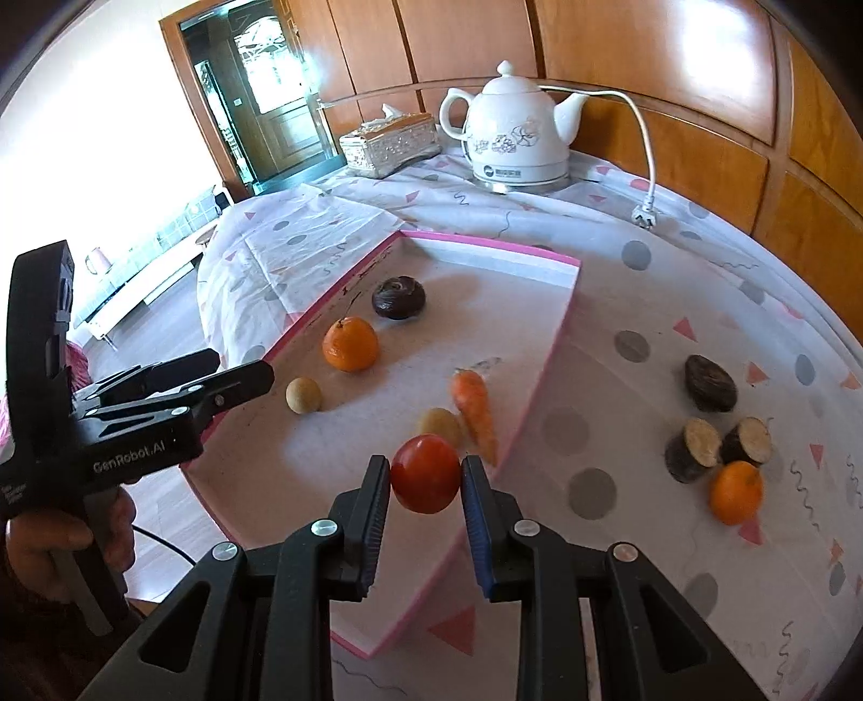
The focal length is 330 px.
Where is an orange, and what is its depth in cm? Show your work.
Pixel: (349, 346)
Opposite edges: (327, 332), (376, 357)
Size in pixels = sqrt((376 - 327)^2 + (357 - 332)^2) = 55 px
True size: about 4.0 cm
Distance from the camera = focal length * true size / size in pixels = 330 * 4.0 / 55 = 24.0 cm
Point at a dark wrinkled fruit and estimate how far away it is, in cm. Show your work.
Pixel: (399, 297)
Opposite edges: (373, 304), (425, 291)
Size in pixels = sqrt((425 - 373)^2 + (304 - 291)^2) = 54 px
True size: about 4.3 cm
Distance from the camera = focal length * true size / size in pixels = 330 * 4.3 / 54 = 26.3 cm
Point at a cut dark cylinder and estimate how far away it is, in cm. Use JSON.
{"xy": [693, 451], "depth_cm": 13.9}
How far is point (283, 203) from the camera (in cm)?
59.3
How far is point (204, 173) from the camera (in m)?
1.759
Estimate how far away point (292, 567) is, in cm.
6.1
